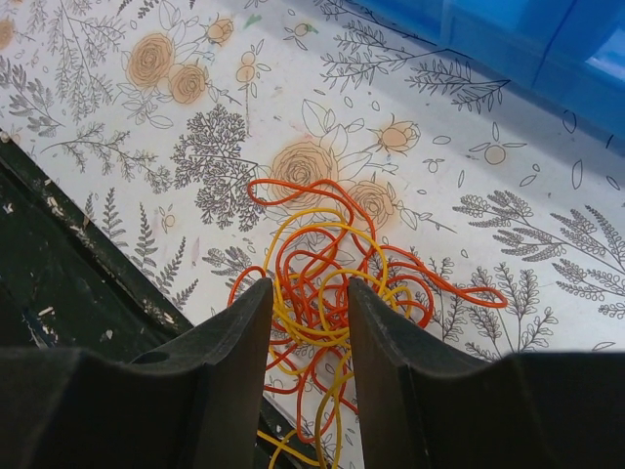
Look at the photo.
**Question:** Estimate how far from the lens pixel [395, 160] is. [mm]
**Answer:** Approximately 195 millimetres.

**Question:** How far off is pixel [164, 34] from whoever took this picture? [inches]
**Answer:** It's about 10.3 inches away.

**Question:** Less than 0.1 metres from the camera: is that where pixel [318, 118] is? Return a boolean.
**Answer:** false

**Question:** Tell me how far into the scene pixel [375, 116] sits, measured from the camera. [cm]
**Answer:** 20.2 centimetres or so.

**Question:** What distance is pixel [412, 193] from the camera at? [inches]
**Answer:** Pixel [412, 193] sits about 7.5 inches away.

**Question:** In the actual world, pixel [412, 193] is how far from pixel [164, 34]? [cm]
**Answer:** Just about 20.5 centimetres.

